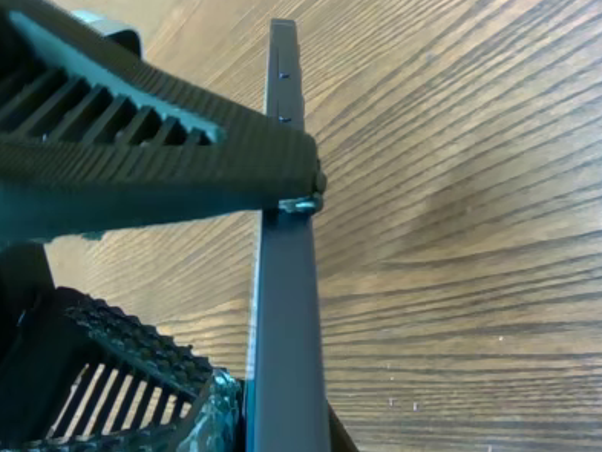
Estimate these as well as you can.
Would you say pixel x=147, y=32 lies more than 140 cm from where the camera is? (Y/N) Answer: N.
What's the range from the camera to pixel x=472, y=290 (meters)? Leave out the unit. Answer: 0.211
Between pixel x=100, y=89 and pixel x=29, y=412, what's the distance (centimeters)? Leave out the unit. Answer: 8.6
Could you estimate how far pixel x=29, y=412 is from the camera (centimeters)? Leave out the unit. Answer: 12.0
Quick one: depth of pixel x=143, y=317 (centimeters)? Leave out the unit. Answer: 43.7
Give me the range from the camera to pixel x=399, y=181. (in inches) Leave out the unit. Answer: 10.0
